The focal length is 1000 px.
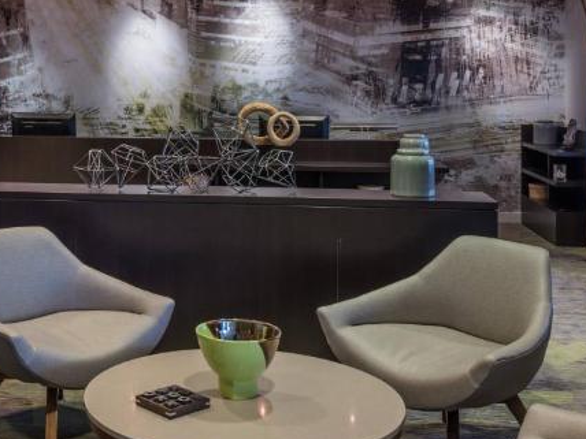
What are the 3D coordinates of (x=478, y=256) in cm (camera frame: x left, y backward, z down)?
(-72, -409, 15)

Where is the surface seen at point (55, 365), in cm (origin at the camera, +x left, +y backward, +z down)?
(85, -350, 53)

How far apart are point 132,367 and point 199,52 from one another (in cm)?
763

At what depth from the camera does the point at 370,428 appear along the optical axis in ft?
8.98

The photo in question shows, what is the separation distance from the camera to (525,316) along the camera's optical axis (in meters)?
3.83

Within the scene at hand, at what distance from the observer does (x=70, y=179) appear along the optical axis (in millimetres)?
8330

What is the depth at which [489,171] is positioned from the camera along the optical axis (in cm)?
1085

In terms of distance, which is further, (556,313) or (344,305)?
(556,313)

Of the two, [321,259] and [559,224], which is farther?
[559,224]

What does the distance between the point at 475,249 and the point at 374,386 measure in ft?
3.76

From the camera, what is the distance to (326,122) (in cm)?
859

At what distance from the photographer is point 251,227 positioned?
15.7 ft

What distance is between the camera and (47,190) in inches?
194

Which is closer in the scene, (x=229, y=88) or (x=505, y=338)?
(x=505, y=338)

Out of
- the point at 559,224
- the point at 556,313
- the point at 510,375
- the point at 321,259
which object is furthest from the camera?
the point at 559,224

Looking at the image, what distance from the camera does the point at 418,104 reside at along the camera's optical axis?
10.7 meters

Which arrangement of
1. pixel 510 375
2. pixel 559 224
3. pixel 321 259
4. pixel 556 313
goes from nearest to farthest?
pixel 510 375 < pixel 321 259 < pixel 556 313 < pixel 559 224

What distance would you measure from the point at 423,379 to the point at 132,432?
1.23m

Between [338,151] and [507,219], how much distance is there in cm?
337

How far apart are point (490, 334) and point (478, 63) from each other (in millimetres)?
7090

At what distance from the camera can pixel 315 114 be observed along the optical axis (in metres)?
10.5

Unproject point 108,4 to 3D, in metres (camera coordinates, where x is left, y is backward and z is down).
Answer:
(1.94, -10.48, -2.27)

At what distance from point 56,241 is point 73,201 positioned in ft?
2.01
